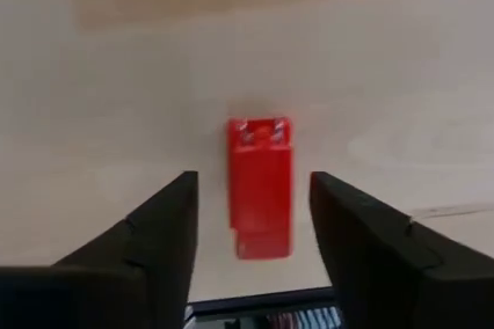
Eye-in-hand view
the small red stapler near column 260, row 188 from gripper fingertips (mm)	10
